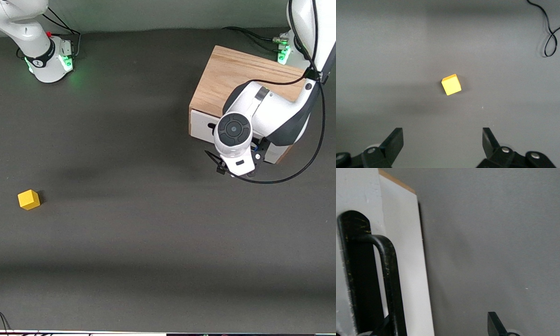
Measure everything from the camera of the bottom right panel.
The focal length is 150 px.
How far do the arm's fingertips sit from the black bar handle at (392, 287) (inches)? Roughly is fine. Say it as you would aloud. three inches
